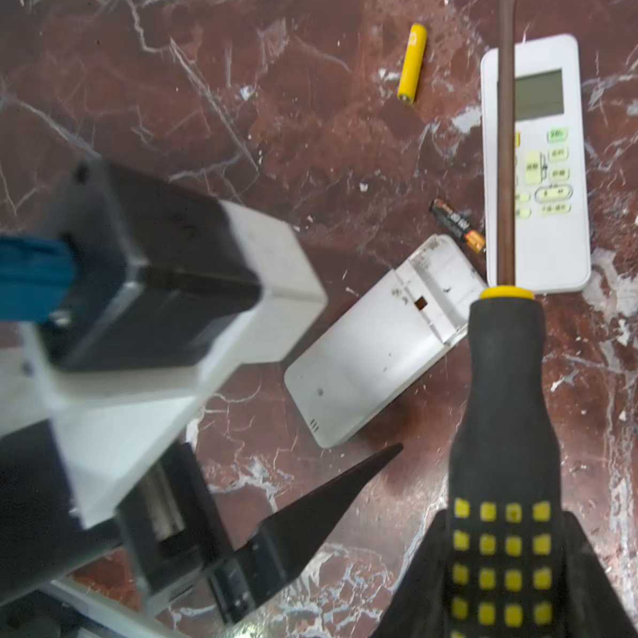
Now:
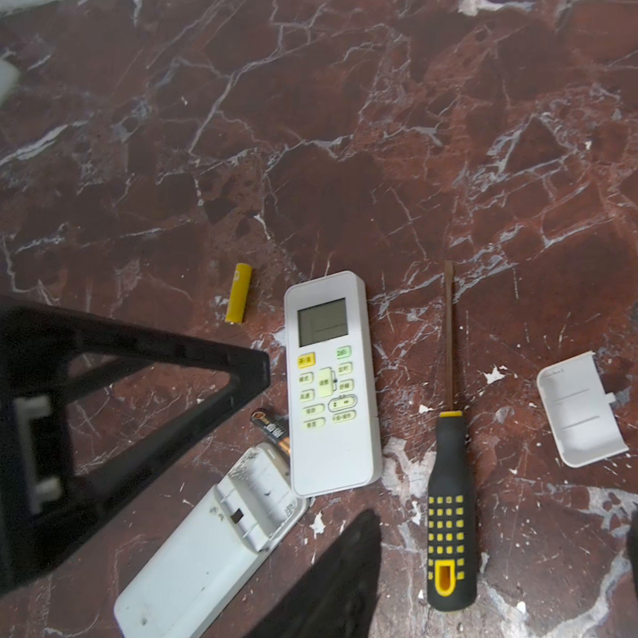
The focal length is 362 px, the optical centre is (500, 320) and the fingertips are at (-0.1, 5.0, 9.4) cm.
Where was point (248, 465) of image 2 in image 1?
[427, 256]
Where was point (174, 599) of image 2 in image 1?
[353, 375]
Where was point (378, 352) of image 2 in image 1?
[586, 148]
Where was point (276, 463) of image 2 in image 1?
[464, 256]
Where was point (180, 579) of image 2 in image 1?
[360, 356]
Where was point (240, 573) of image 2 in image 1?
[423, 360]
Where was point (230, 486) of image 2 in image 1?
[412, 272]
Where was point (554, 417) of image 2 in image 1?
out of view
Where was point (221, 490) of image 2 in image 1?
[400, 275]
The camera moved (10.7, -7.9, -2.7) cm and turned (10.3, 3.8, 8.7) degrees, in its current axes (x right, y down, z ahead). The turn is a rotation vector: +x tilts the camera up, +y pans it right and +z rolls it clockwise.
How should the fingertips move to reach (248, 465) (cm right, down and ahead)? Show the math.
Same point in image 1: (427, 256)
Lens distortion: small
With the camera's turn undone = (427, 256) rotated by (-10.3, -3.8, -8.7) degrees = (399, 335)
Disparity in x = 399 - 248 = 151 px
Pixels from centre = 399 - 500 = -101 px
Depth = (focal length × move right - pixels from centre × move ahead) / disparity = (362 × 10.7 - (-101) × (-2.7)) / 151 = (3873.4 - 272.7) / 151 = 3600.7 / 151 = 23.8 cm
Right of the camera ≈ -16.5 cm
Down from the camera ≈ 8.9 cm
From the fingertips = (right, down, depth) - fingertips = (-16.5, 8.9, 23.8) - (-0.1, 5.0, 9.4) = (-16.4, 3.9, 14.4) cm
Between the fingers? no
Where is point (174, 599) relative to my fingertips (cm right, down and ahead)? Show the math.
Same point in image 1: (353, 375)
Lens distortion: small
With the camera's turn undone = (353, 375) rotated by (-10.3, -3.8, -8.7) degrees = (332, 473)
Disparity in x = 332 - 174 = 158 px
Pixels from centre = 332 - 500 = -168 px
Depth = (focal length × move right - pixels from centre × move ahead) / disparity = (362 × 10.7 - (-168) × (-2.7)) / 158 = (3873.4 - 453.6) / 158 = 3419.8 / 158 = 21.6 cm
Right of the camera ≈ -19.5 cm
Down from the camera ≈ 15.6 cm
From the fingertips = (right, down, depth) - fingertips = (-19.5, 15.6, 21.6) - (-0.1, 5.0, 9.4) = (-19.4, 10.6, 12.2) cm
Between the fingers? no
